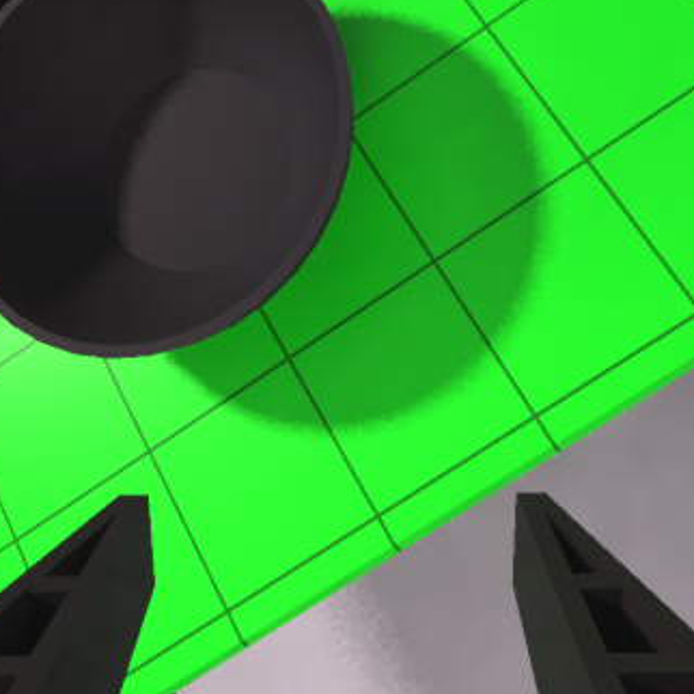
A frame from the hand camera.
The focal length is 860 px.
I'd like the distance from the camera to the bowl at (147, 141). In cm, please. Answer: 24.4 centimeters.
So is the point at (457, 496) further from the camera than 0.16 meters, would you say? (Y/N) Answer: Y.
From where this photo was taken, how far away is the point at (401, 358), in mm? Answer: 222 millimeters.
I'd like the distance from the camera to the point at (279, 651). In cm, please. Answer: 116.5 centimeters.
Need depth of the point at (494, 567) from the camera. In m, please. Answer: 1.098 meters.
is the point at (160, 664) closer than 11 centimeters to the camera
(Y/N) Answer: N.
